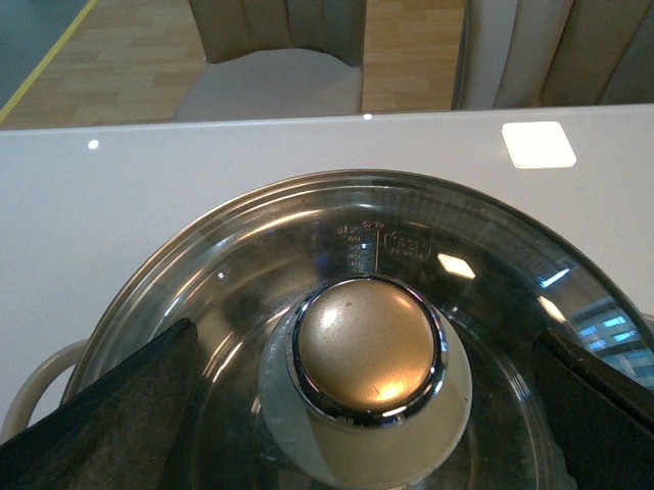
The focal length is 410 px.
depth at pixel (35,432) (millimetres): 63
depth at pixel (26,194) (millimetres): 459
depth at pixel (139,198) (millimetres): 442
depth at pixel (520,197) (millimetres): 411
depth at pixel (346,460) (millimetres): 104
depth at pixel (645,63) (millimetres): 800
